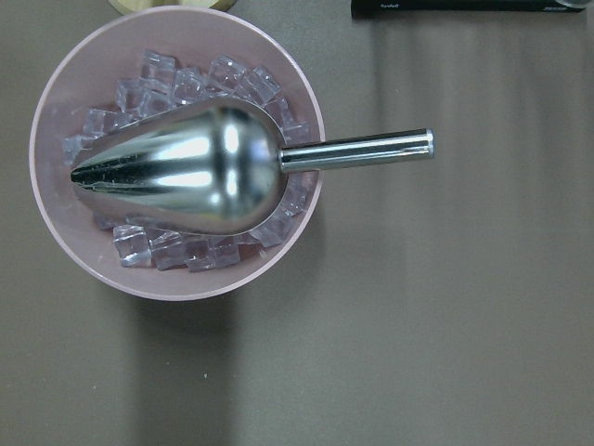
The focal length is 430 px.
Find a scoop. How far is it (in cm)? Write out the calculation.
Pixel: (200, 167)
Edges: (238, 99), (266, 218)
Size in pixels = √((266 − 238)² + (218 − 99)²) = 122 px
Real size ≈ 7.9 cm
Depth = focal length × real size ÷ size in pixels = 430 × 7.9 ÷ 122 = 27.8 cm
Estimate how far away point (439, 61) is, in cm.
38.6
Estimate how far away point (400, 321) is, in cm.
37.8
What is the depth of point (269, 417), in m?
0.38
